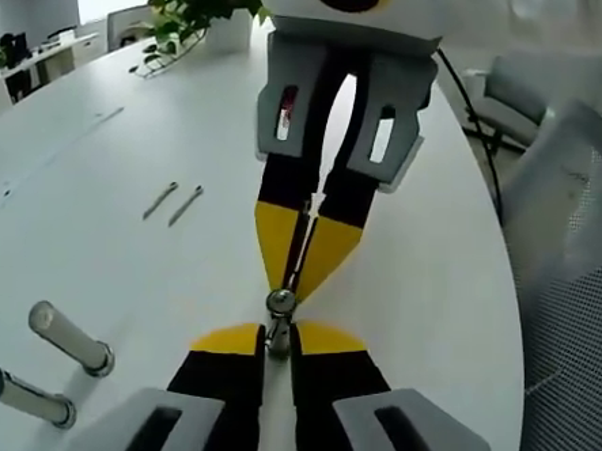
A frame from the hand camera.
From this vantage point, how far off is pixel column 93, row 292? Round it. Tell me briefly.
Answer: The estimated depth of pixel column 93, row 292 from the camera is 17cm.
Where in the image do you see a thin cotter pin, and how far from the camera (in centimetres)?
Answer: column 295, row 262, 13cm
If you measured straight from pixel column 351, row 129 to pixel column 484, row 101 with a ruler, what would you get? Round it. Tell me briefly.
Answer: The distance of pixel column 351, row 129 from pixel column 484, row 101 is about 191cm.
